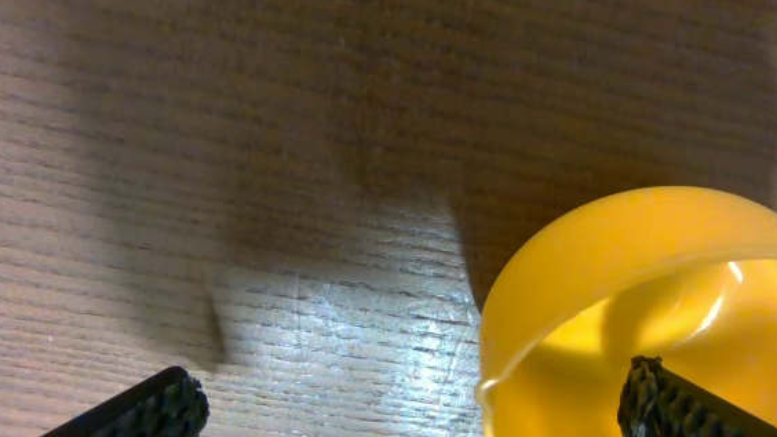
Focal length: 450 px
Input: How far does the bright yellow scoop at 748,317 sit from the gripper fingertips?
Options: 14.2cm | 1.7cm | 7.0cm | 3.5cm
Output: 7.0cm
